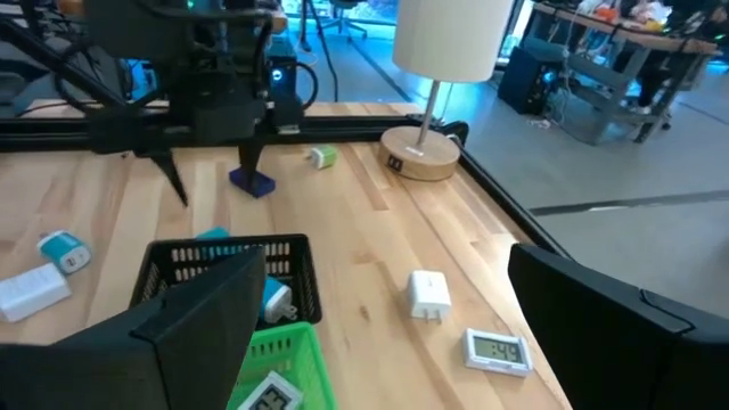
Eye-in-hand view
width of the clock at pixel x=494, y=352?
about 3.6 cm

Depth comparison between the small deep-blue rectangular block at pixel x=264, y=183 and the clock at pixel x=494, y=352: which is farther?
the small deep-blue rectangular block

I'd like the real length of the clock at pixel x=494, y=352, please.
about 6.5 cm

